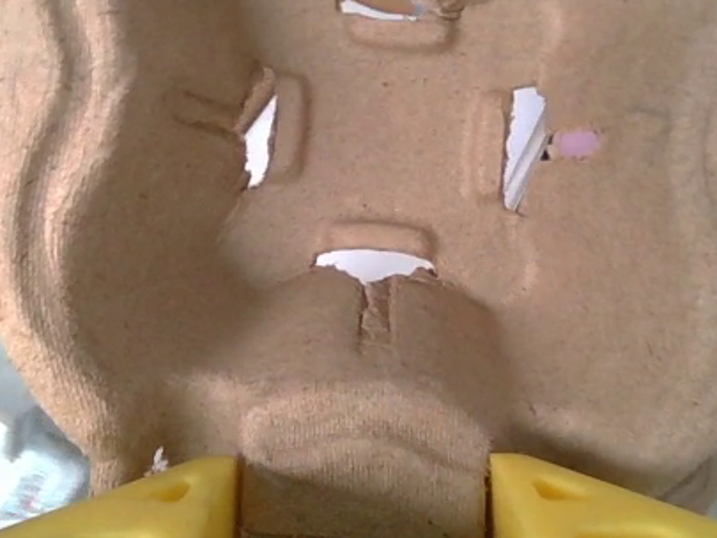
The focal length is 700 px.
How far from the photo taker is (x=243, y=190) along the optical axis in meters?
0.121

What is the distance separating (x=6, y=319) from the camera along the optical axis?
85 millimetres

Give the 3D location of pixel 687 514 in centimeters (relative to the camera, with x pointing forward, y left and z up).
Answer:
(7.4, -3.5, -2.6)

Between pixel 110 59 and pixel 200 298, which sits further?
pixel 200 298

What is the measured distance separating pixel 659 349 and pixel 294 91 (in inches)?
2.88

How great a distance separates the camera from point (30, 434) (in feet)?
0.823

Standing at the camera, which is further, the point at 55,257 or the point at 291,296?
the point at 291,296

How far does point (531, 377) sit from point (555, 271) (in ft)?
0.065

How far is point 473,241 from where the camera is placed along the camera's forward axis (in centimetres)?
12.4

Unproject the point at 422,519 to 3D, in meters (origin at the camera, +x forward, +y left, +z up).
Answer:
(0.087, -0.008, -0.031)

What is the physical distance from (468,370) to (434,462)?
0.056 feet

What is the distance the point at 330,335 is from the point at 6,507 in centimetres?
20.3

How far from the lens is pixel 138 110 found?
0.091m

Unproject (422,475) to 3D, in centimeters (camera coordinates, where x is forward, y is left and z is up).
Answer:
(8.7, -0.8, -2.5)

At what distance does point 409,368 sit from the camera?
0.095m

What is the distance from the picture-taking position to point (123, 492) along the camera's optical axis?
81 millimetres

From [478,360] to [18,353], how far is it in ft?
0.203

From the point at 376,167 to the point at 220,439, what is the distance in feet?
0.185

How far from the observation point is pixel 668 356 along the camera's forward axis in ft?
0.300

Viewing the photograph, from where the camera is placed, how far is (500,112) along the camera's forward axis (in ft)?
0.405

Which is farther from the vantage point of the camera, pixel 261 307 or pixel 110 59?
pixel 261 307
